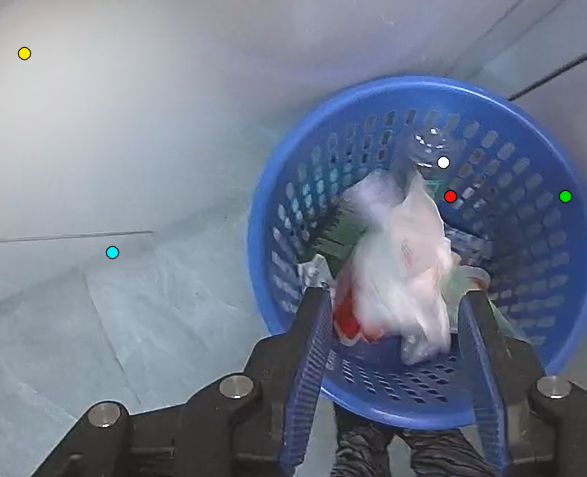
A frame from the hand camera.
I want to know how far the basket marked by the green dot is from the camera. 11.4 inches
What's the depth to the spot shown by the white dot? 14.0 inches
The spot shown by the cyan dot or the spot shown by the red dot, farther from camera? the spot shown by the cyan dot
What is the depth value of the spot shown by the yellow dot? 4.2 inches
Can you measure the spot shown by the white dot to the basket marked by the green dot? 4.2 inches
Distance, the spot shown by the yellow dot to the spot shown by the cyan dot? 29.6 inches
